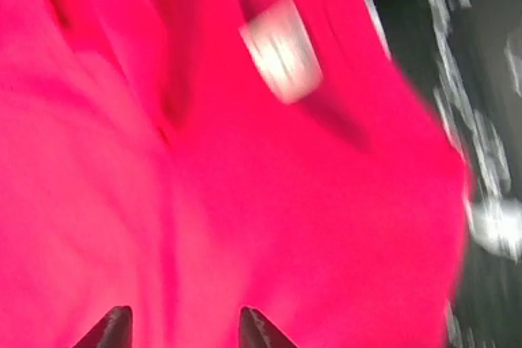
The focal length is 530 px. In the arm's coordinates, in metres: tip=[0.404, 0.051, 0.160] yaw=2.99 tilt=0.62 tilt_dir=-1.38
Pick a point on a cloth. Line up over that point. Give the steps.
Cloth: pixel (19, 129)
Spot straight below the gripper: (251, 210)
Error right in the image ≈ -0.132 m
Error up in the image ≈ 0.042 m
Image right, in the arm's axes = (cos(yaw), sin(yaw)) = (cos(2.99), sin(2.99)) = (-0.989, 0.151)
Image up, in the arm's axes = (-sin(yaw), cos(yaw)) = (-0.151, -0.989)
Move = error right · image right + error up · image up = -0.132 · (-0.989, 0.151) + 0.042 · (-0.151, -0.989) = (0.124, -0.061) m
New position = tip + move = (0.404, 0.051) + (0.124, -0.061) = (0.528, -0.010) m
Distance to move = √(0.124² + (-0.061)²) = 0.138 m
Lined up already (within 0.02 m)? 0.138 ≥ 0.02, so no
